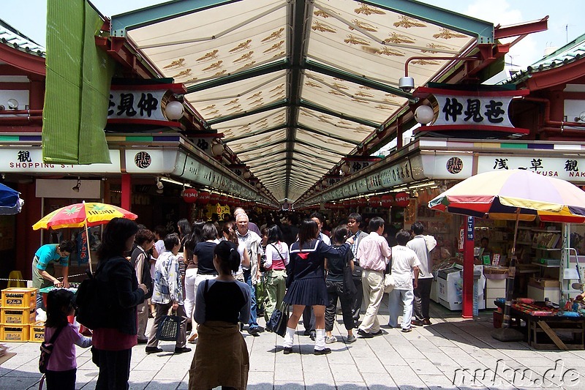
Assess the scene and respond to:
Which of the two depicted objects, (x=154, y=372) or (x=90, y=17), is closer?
(x=154, y=372)

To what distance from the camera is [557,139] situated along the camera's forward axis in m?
10.9

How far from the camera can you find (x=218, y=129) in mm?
16656

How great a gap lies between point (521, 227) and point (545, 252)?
1079 millimetres

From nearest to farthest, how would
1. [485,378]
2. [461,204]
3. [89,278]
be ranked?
[89,278] → [485,378] → [461,204]

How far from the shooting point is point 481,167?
31.4ft

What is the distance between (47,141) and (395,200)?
10705 millimetres

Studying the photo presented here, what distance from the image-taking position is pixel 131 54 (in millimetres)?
9445

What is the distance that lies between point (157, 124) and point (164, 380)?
5.40 m

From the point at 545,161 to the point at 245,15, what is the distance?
258 inches

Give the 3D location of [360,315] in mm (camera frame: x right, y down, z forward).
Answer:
(1480, 2624, 10539)

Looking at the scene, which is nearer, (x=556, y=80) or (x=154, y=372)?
(x=154, y=372)

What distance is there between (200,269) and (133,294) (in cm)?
279

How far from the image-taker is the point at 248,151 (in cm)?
2123

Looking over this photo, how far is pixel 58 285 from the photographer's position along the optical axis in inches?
315

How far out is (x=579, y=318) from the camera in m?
7.84

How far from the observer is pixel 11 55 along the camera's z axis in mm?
9812

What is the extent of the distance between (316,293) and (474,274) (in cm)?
472

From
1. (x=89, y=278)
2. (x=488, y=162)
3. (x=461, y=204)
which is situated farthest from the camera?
(x=488, y=162)

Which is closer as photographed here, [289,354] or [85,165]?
[289,354]

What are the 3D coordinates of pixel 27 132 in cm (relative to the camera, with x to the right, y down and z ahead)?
(-525, -123, 955)

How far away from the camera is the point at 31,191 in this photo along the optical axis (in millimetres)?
11391

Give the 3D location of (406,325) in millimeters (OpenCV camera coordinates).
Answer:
(2093, 2409, 8867)
